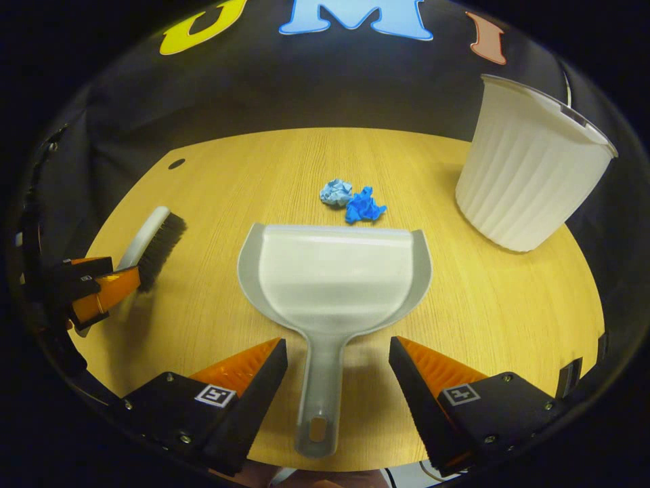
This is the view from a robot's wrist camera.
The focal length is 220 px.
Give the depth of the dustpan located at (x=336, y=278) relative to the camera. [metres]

0.23 m

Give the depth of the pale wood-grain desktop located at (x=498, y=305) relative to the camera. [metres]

0.19 m

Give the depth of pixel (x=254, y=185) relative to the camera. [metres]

0.36 m

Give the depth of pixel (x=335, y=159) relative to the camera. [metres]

0.40 m

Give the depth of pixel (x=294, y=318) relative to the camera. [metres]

0.20 m

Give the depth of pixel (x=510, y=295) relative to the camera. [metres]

0.20 m

